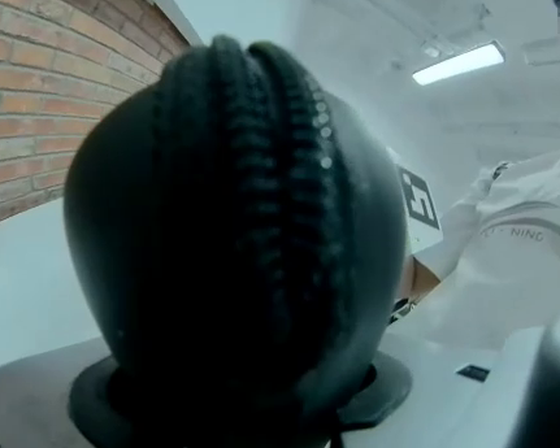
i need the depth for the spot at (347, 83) 2.68 m
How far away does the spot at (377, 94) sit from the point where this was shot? 2.69 m
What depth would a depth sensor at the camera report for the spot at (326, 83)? 2.71 m
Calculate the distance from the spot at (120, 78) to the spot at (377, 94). 3.41 m
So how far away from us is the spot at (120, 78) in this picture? 0.44 m
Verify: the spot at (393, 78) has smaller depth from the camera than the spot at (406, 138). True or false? true
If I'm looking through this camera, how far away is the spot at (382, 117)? 2.86 m
